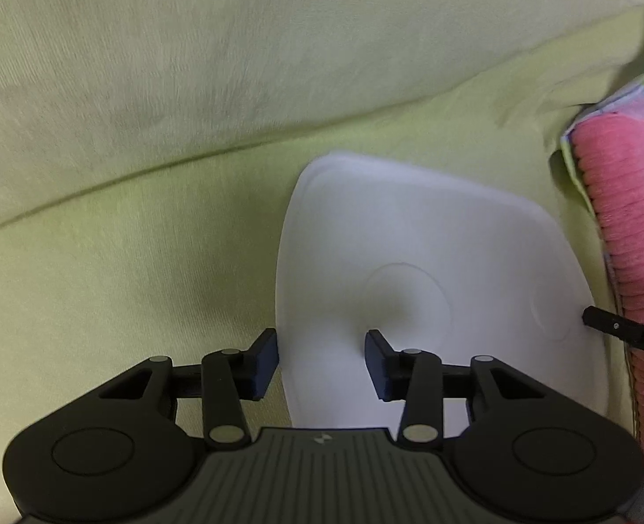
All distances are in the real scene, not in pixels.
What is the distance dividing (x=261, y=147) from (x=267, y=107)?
0.03 metres

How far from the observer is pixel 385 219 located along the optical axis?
0.20m

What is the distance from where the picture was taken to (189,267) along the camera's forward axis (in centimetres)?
18.2

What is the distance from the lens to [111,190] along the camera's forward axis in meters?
0.19

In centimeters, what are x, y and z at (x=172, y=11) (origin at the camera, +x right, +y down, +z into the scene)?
(-6.5, -10.7, 10.0)

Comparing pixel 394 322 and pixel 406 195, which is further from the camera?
pixel 406 195

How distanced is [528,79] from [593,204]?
0.529 feet

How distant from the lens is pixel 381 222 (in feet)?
0.64

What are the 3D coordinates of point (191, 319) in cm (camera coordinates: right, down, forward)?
(-7.3, 3.2, 17.2)

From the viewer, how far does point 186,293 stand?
17.7 centimetres

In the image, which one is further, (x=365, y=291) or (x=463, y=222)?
(x=463, y=222)

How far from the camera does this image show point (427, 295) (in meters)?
0.18

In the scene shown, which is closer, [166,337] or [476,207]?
[166,337]

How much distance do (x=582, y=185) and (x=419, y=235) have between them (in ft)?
0.86

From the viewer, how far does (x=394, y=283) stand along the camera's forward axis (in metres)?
0.18

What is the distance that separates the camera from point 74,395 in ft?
0.47

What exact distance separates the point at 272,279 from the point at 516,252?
17.9 cm
